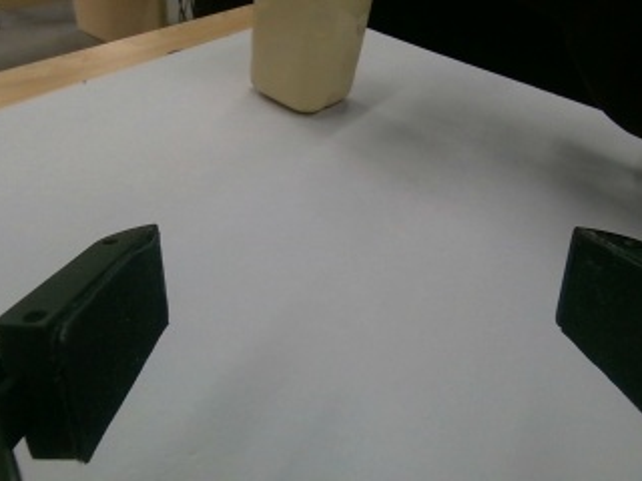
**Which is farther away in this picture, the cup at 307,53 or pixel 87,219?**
cup at 307,53

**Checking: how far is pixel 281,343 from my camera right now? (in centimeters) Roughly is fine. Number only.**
23

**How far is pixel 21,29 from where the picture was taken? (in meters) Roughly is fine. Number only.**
2.04

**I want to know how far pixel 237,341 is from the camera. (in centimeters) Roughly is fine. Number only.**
23

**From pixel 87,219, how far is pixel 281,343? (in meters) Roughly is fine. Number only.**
0.15

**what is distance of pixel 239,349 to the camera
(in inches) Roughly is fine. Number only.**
9

